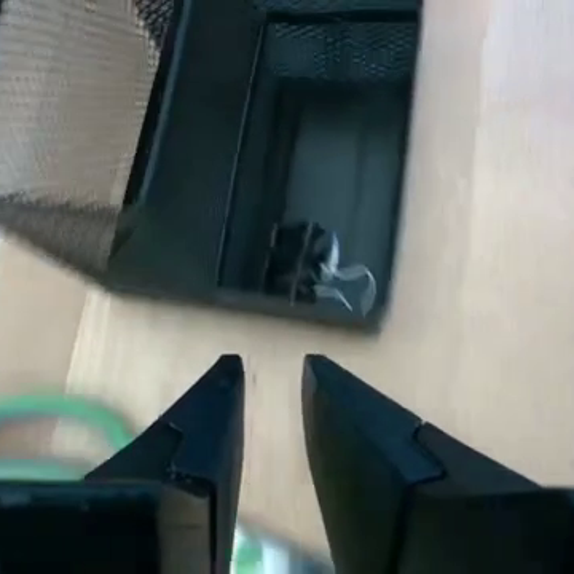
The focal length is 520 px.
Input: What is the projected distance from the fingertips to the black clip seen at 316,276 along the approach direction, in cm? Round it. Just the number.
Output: 9
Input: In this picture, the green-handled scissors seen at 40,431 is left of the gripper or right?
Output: left
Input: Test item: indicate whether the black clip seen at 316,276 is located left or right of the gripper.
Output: right
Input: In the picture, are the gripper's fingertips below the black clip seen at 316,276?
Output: yes
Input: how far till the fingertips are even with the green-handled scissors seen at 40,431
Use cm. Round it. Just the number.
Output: 7
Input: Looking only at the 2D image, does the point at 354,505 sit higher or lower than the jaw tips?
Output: lower
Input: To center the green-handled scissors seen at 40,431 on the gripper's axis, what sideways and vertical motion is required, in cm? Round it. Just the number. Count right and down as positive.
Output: -8, 6
